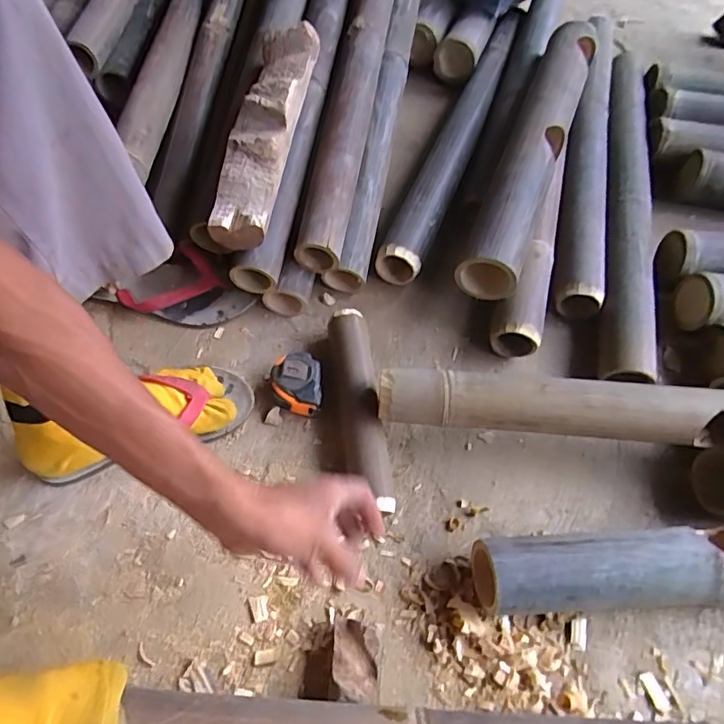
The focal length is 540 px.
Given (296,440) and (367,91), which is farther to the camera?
(367,91)

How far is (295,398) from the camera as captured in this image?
23.16 inches

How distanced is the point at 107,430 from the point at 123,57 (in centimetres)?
76.8

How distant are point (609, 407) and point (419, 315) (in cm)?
25.1

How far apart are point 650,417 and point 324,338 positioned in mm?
358

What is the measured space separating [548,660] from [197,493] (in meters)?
0.38

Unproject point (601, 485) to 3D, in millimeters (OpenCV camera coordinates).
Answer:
(254, 135, 592)

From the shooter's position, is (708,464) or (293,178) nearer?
(708,464)

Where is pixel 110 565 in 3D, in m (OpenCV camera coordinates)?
(-0.249, 0.201, 0.500)

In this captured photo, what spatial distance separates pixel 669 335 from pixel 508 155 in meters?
0.31

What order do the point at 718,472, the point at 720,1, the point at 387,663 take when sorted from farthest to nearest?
the point at 720,1 > the point at 718,472 > the point at 387,663

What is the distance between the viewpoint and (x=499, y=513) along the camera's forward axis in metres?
0.57

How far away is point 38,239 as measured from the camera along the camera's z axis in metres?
0.35

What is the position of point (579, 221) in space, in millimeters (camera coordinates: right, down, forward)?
(276, -179, 724)

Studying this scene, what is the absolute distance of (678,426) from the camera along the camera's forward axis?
53.7cm

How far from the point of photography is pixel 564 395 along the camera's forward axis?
1.774 ft

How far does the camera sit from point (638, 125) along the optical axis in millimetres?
811

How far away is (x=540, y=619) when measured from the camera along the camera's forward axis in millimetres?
515

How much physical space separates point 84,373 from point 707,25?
1211mm

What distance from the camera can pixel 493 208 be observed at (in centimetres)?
64.7

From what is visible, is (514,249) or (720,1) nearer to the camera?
(514,249)

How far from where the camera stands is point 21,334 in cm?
28.5

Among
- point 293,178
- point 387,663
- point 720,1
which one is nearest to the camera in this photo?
point 387,663
